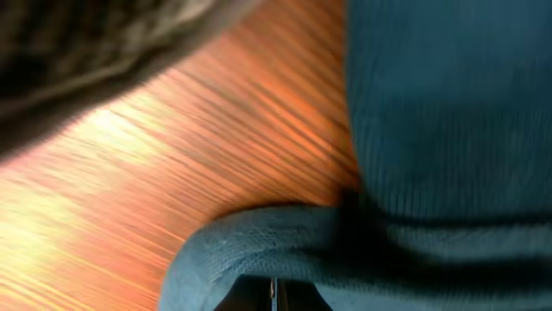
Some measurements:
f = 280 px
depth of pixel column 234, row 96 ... 0.08 m
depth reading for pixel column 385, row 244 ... 0.09 m
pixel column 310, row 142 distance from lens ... 0.08 m
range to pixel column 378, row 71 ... 0.07 m
